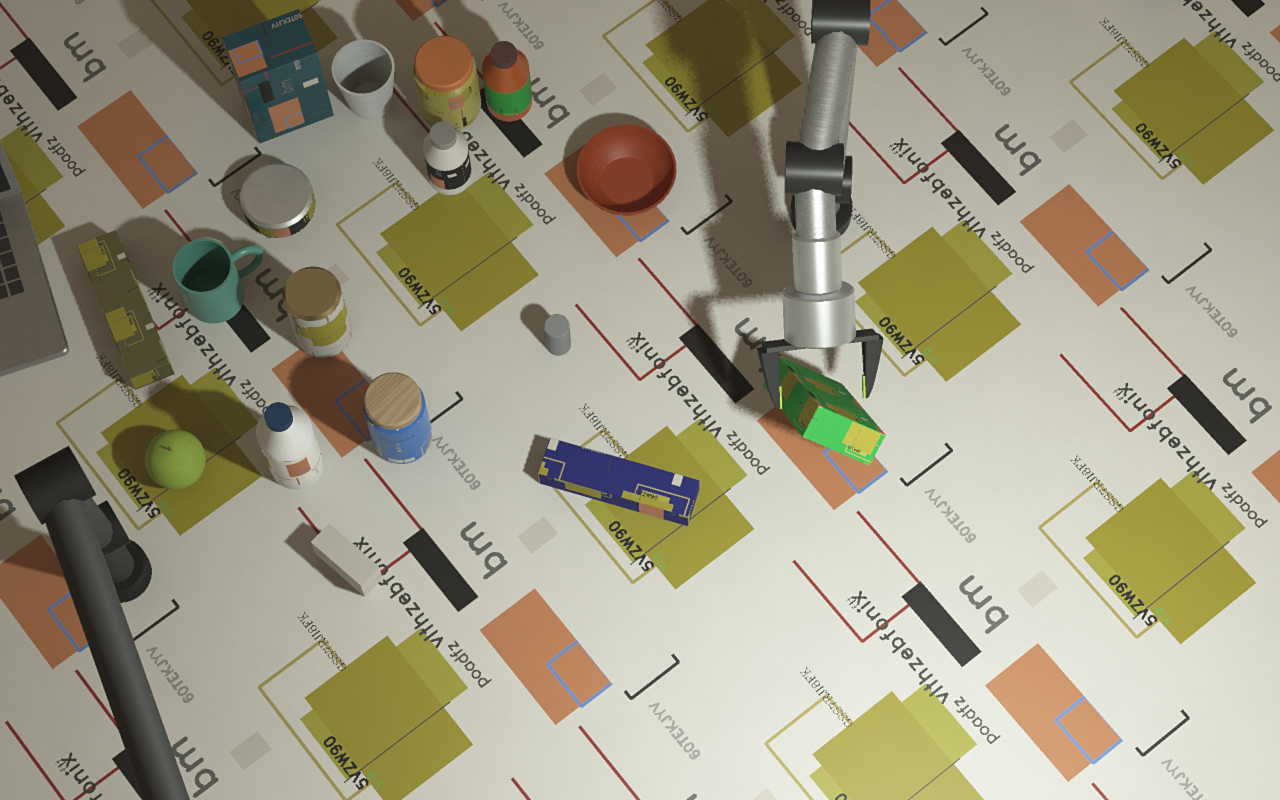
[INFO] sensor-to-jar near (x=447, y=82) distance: 3.2 m
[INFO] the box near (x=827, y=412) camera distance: 2.9 m
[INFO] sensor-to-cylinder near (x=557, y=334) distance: 3.1 m
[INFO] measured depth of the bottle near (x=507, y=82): 3.2 m
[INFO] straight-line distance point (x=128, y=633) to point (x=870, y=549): 0.9 m
